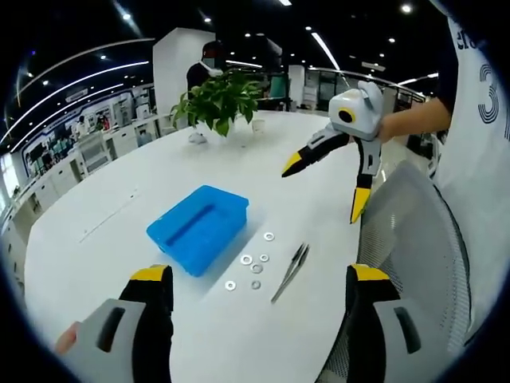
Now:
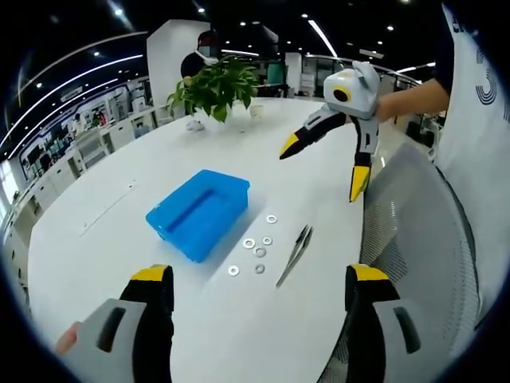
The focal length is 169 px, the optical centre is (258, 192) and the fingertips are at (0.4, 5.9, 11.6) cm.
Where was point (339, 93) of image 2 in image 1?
[344, 114]
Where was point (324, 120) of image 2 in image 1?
[328, 139]
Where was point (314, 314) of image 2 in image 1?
[307, 328]
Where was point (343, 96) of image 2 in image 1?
[347, 117]
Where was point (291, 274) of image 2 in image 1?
[286, 290]
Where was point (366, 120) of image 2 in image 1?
[369, 141]
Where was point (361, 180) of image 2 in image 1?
[362, 202]
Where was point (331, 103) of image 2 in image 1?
[335, 123]
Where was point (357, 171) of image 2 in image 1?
[358, 193]
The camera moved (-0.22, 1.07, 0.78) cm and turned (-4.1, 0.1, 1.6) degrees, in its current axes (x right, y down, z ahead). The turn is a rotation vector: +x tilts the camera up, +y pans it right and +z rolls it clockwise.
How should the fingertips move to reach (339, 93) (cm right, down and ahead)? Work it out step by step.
In image 1: (344, 114)
Lens distortion: too large to triangulate
Depth by eye ≈ 18.4 cm
Right of the camera ≈ 11.1 cm
Down from the camera ≈ -13.6 cm
Offset = (right, down, depth) - fingertips = (11.1, -13.6, 18.4) - (0.4, 5.9, 11.6) = (10.7, -19.5, 6.8) cm
If I closed now, would that point be between the fingertips? no
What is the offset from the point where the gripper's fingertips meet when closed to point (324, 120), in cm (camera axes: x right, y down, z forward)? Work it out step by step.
In image 1: (328, 139)
Lens distortion: too large to triangulate
Depth by eye ≈ 24.2 cm
Right of the camera ≈ 10.8 cm
Down from the camera ≈ -11.8 cm
Offset = (right, down, depth) - fingertips = (10.8, -11.8, 24.2) - (0.4, 5.9, 11.6) = (10.4, -17.7, 12.6) cm
If I closed now, would that point be between the fingertips? no
